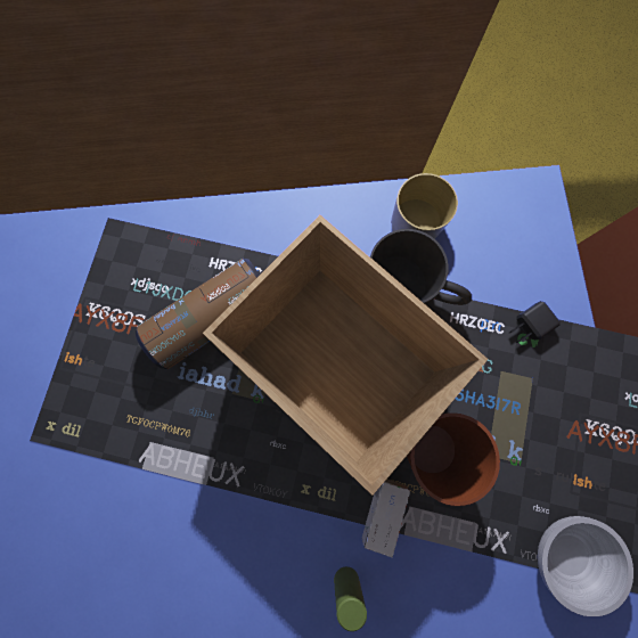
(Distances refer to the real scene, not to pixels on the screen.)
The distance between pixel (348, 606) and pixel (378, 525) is 7 cm.
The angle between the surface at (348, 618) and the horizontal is 0°.
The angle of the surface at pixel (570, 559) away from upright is 90°.
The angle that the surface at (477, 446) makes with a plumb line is 8°.
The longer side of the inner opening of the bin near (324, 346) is 16 cm.
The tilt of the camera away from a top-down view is 11°.
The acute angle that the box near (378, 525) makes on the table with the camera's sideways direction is 72°.
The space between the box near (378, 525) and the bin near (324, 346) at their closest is 2 cm.
